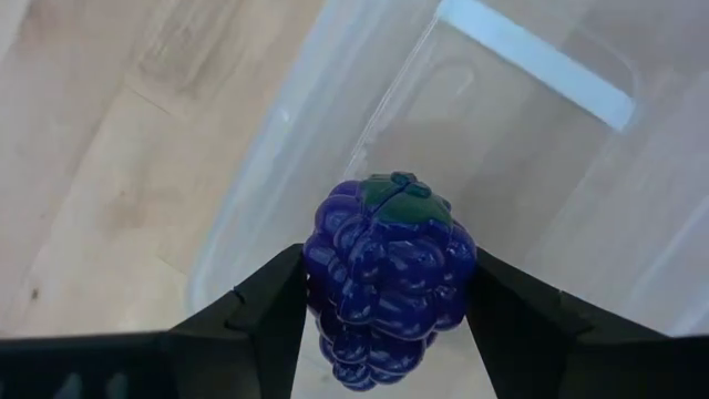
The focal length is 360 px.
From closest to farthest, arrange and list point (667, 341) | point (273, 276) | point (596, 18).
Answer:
point (667, 341)
point (273, 276)
point (596, 18)

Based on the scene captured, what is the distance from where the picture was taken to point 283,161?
0.480 feet

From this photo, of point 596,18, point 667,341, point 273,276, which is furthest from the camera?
point 596,18

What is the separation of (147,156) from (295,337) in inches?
4.36

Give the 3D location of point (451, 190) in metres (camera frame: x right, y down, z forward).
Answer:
(0.037, -0.005, 0.143)

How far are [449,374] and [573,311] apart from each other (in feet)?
0.338

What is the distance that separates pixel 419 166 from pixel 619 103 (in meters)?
0.078

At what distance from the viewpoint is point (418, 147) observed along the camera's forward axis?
14.1 cm

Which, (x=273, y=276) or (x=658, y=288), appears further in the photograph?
(x=658, y=288)

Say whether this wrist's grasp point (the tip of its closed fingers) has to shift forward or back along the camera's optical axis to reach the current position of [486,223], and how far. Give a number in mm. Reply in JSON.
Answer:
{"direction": "forward", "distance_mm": 34}

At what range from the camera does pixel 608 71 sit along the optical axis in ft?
0.434

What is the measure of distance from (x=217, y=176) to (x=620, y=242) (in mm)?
165

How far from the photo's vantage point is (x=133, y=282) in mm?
158

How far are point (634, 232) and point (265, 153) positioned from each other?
150 millimetres

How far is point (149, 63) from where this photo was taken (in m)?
0.145

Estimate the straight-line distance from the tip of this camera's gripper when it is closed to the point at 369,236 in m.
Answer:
0.029

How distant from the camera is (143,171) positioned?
5.94 inches

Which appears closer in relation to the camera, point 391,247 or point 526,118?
point 391,247

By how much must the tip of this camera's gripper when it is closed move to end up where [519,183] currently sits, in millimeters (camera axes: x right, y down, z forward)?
(53, -27, 31)

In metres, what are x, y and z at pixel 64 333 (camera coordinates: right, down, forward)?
(-0.135, 0.060, 0.164)

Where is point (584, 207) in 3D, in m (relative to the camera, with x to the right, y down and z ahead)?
(0.089, 0.002, 0.140)

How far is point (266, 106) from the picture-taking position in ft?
0.472

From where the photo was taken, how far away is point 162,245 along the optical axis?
15.5 centimetres

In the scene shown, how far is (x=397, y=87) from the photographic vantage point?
13.9cm

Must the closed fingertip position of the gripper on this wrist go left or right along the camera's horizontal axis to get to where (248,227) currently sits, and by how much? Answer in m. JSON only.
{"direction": "left", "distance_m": 0.056}

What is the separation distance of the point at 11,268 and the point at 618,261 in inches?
10.32
